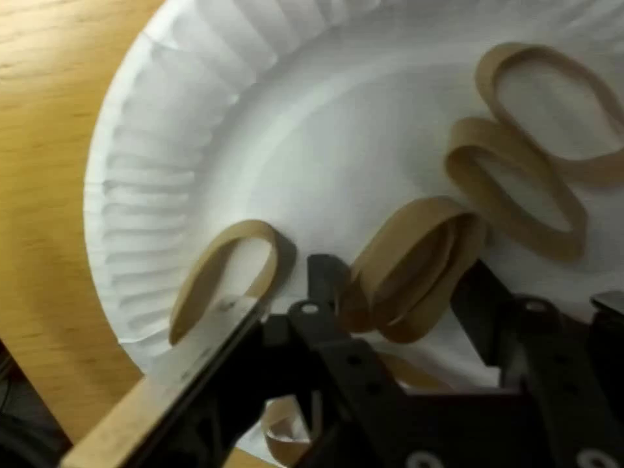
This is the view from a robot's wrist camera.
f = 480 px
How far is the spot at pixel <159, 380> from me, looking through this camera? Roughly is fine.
0.10 m
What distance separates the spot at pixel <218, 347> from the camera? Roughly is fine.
0.11 m
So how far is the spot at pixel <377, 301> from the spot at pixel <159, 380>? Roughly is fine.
0.08 m
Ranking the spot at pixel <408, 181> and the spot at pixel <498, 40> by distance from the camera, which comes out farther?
The spot at pixel <408, 181>
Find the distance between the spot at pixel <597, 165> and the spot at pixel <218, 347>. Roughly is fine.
0.12 m
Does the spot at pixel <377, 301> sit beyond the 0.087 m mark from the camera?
Yes
